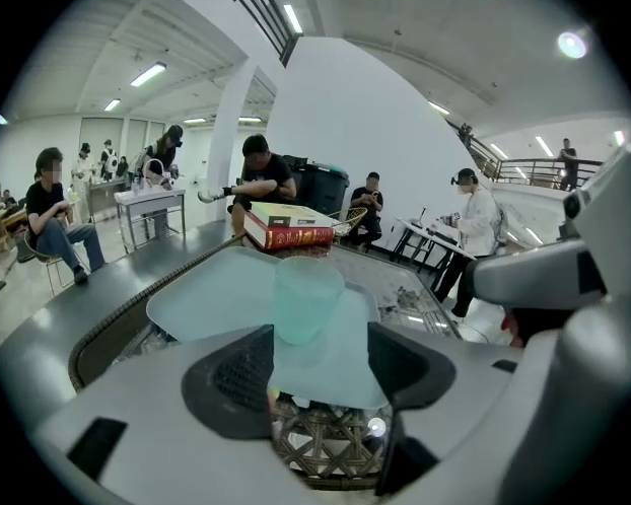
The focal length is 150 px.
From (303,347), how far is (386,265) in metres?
0.449

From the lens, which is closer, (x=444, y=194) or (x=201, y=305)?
(x=201, y=305)

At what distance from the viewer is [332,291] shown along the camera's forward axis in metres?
0.155

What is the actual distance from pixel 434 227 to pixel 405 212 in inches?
53.52

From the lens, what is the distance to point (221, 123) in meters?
1.455

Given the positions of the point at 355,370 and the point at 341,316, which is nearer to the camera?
the point at 355,370

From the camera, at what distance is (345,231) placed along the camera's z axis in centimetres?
131.2

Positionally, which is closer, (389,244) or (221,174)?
(221,174)

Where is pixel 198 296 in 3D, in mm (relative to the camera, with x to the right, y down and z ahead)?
(-183, 69, 202)

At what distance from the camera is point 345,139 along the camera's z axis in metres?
2.078

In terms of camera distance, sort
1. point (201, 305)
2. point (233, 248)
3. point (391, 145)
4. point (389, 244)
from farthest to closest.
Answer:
point (389, 244), point (391, 145), point (233, 248), point (201, 305)

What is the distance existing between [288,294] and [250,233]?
0.336 meters

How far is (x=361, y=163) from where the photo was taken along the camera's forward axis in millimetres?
2172

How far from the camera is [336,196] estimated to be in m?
1.751

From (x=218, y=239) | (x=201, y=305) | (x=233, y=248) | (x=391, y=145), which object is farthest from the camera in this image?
(x=391, y=145)

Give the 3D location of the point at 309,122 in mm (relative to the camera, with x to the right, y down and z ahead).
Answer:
(-100, -2138, 2067)

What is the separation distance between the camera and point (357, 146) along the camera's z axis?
2.083 meters

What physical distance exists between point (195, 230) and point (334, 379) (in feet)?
7.462

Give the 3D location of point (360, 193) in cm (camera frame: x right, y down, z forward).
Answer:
(67.5, -89.5, 216.6)

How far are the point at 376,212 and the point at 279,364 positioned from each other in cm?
260.8

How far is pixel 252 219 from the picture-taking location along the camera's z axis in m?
0.417

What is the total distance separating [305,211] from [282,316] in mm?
434

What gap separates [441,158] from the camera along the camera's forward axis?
6.025ft
